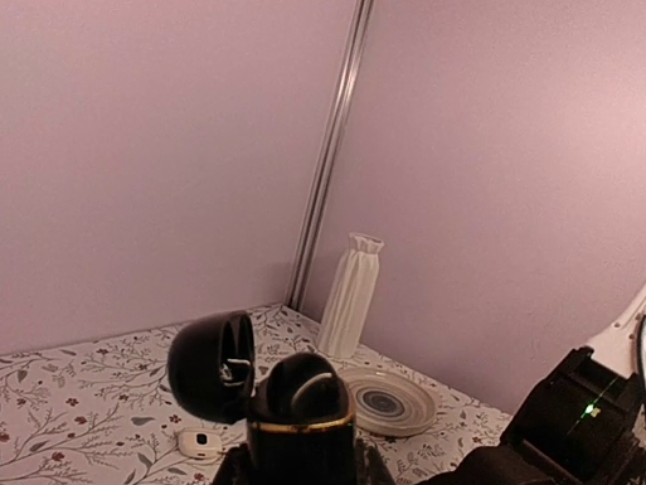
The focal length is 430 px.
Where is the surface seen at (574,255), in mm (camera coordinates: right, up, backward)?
(470, -22, -709)

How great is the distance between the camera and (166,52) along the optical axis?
59.6 cm

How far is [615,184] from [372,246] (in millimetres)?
477

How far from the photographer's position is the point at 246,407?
0.082 metres

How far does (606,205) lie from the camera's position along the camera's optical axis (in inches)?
26.41

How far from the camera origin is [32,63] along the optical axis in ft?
1.423

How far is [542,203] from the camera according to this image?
742 millimetres

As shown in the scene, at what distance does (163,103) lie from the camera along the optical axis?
0.625 meters

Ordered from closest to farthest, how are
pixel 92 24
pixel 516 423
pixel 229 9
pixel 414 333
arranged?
pixel 516 423, pixel 92 24, pixel 229 9, pixel 414 333

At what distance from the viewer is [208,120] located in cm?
70.9

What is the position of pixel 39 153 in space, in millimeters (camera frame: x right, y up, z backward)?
(-381, 123, -485)

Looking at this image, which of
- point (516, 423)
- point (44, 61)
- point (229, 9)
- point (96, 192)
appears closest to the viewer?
point (516, 423)

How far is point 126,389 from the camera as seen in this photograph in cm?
54.2

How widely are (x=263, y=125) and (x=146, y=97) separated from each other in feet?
0.894

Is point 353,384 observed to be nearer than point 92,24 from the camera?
No

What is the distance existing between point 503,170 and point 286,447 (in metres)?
0.816

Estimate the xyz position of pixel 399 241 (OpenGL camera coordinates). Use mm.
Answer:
(166, 3, -919)

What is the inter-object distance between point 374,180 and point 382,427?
54.3 centimetres

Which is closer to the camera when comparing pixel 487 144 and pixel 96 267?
pixel 96 267

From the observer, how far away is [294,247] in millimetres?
1029

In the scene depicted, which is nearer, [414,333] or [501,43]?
[501,43]

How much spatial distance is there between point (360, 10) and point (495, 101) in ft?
1.309

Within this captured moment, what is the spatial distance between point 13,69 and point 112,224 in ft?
0.941
